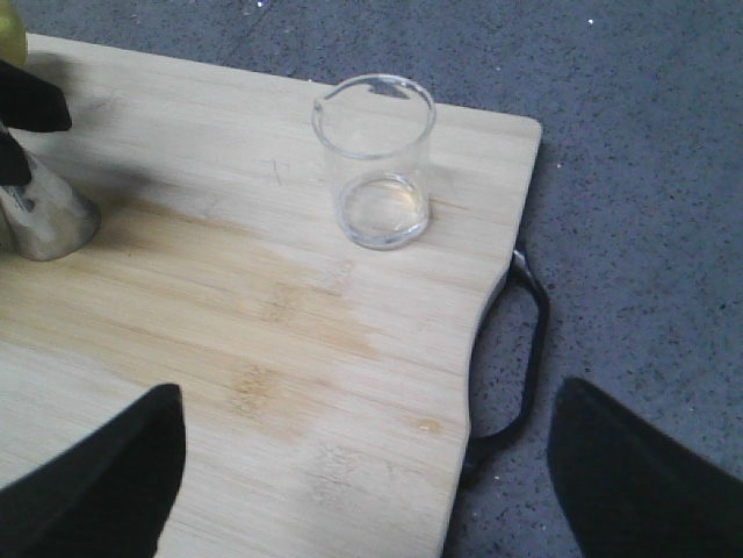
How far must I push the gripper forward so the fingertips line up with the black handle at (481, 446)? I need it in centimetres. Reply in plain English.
Along where the gripper points, the separation between its tips and the black handle at (481, 446) is 7.1 centimetres.
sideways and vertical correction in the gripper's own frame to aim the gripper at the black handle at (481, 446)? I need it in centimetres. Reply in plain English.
The alignment correction needed for the black handle at (481, 446) in the gripper's frame is 3.8 centimetres right and 6.2 centimetres down.
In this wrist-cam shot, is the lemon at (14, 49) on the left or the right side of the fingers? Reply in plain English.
To bring the tool in line with the lemon at (14, 49), nudge it left.
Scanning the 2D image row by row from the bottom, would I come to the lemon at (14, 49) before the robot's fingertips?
No.
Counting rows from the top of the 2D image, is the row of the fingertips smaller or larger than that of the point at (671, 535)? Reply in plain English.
The row number is smaller for the fingertips.
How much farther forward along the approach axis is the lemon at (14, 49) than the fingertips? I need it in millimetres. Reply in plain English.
The fingertips would draw level with the lemon at (14, 49) after a forward move of 237 millimetres.
